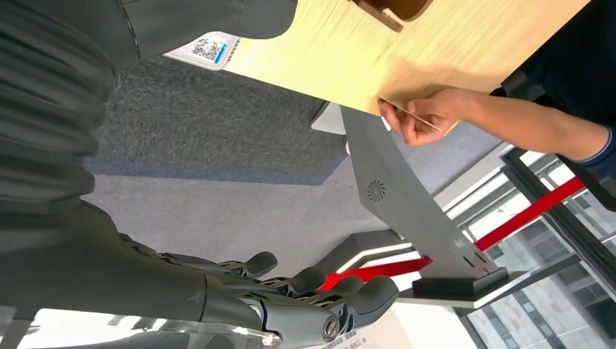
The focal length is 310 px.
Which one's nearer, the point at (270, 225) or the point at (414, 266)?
Closer: the point at (414, 266)
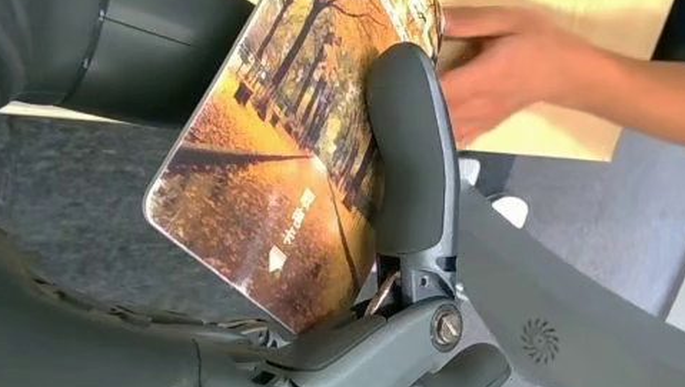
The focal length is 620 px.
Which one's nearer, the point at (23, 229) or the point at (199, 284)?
Closer: the point at (23, 229)
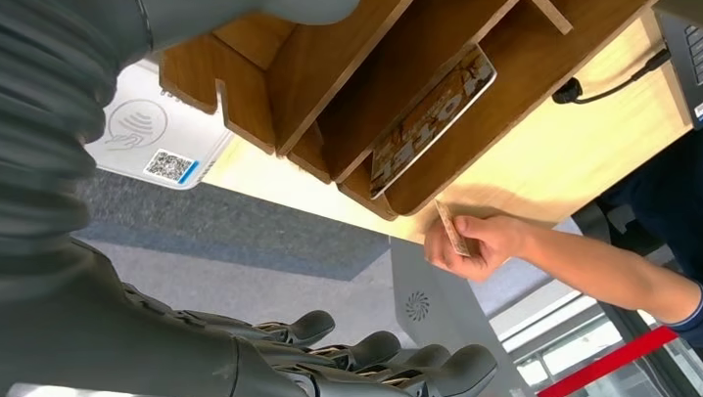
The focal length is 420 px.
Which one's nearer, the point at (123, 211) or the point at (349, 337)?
Closer: the point at (123, 211)
